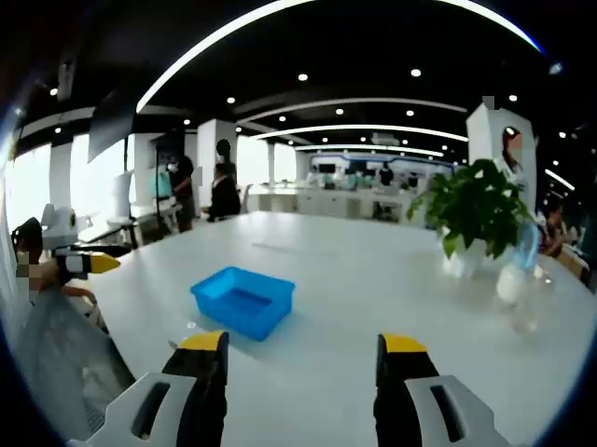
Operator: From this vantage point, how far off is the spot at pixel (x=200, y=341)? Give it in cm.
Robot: The depth is 8.4 cm.
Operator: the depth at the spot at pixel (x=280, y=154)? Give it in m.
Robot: 4.813 m or so.
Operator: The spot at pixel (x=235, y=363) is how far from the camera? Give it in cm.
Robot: Estimated at 22.7 cm.
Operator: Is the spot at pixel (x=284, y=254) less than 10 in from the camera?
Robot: Nope.
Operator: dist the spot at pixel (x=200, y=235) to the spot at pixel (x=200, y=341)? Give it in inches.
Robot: The distance is about 33.1 in.
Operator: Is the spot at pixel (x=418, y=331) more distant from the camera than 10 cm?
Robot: Yep.
